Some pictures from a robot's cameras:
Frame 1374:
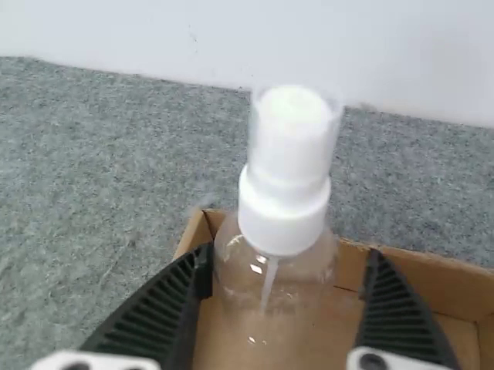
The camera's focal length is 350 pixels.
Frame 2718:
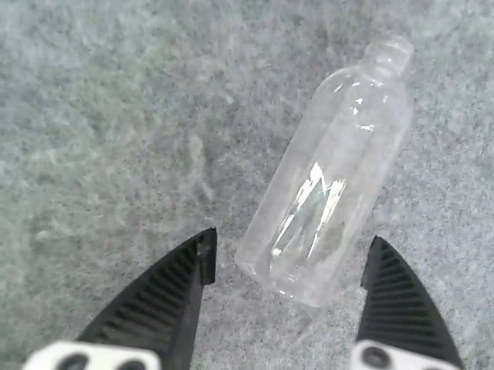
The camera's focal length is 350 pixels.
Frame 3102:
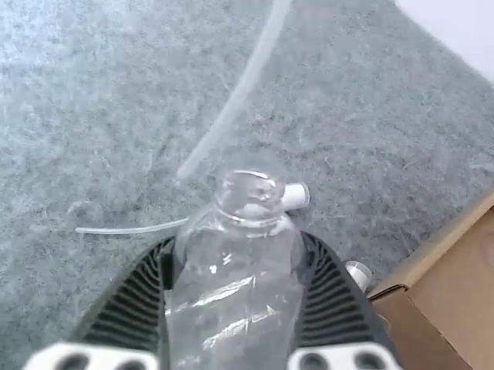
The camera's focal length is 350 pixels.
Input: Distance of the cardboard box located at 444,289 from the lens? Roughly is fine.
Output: The scene depth at the cardboard box located at 444,289 is 26 centimetres.
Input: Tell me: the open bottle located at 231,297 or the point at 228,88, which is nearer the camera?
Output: Of the open bottle located at 231,297 and the point at 228,88, nearest the camera position is the open bottle located at 231,297.
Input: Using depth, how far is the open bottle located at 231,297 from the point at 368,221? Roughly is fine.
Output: The segment joining the open bottle located at 231,297 and the point at 368,221 has a length of 17 centimetres.
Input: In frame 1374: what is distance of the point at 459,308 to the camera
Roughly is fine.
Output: The z-distance from the camera to the point at 459,308 is 23 centimetres.
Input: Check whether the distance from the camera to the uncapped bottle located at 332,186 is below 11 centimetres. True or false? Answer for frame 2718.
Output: false
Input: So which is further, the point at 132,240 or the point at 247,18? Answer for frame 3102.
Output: From the camera's viewpoint, the farther of the point at 132,240 and the point at 247,18 is the point at 247,18.
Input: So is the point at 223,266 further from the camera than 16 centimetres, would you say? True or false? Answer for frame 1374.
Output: false
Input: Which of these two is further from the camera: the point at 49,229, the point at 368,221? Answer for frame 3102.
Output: Of the point at 49,229 and the point at 368,221, the camera is farther from the point at 368,221.
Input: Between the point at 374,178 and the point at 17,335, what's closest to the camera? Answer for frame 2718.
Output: Of the point at 374,178 and the point at 17,335, nearest the camera position is the point at 17,335.
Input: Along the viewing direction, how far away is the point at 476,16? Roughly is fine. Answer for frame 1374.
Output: The point at 476,16 has a depth from the camera of 31 centimetres.
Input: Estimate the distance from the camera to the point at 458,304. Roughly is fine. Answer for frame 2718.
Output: Seen from the camera, the point at 458,304 lies at a depth of 21 centimetres.
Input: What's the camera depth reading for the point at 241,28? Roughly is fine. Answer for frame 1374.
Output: From the lens, the point at 241,28 is about 35 centimetres away.
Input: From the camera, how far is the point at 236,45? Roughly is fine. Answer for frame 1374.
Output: The point at 236,45 lies at roughly 36 centimetres from the camera.
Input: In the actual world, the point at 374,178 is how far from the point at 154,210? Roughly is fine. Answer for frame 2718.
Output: Measured point to point, the point at 374,178 and the point at 154,210 are 11 centimetres apart.
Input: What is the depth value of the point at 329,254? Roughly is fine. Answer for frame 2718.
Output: The distance from the camera to the point at 329,254 is 18 centimetres.
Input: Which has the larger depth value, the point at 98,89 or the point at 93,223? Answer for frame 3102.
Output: Ranking the point at 98,89 and the point at 93,223 by depth, the farther comes out as the point at 98,89.
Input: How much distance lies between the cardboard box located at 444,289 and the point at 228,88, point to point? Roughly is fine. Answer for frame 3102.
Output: distance from the cardboard box located at 444,289 to the point at 228,88 is roughly 23 centimetres
